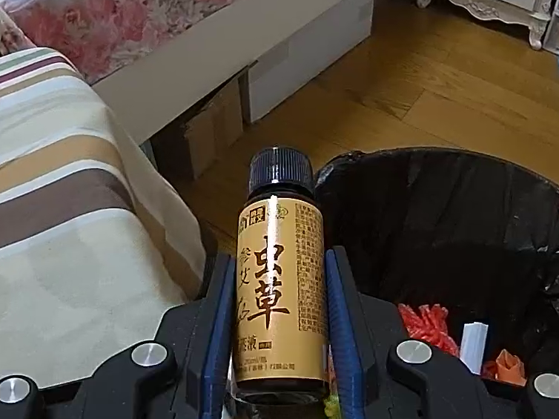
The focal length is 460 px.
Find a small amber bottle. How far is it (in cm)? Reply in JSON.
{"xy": [279, 357], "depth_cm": 9.3}
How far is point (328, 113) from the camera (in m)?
1.247
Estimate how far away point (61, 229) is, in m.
0.193
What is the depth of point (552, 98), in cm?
132.0
